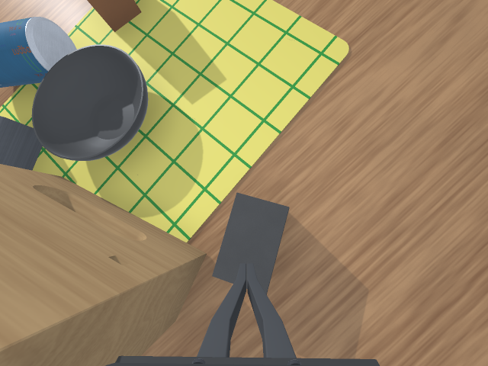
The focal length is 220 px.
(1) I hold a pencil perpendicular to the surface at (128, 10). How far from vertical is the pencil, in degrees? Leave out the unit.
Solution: 90
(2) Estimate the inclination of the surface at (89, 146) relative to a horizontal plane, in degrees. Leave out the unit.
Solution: 31
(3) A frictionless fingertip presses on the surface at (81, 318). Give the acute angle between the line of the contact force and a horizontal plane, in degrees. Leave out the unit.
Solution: 0
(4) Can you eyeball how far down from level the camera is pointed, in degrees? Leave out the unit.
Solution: 77
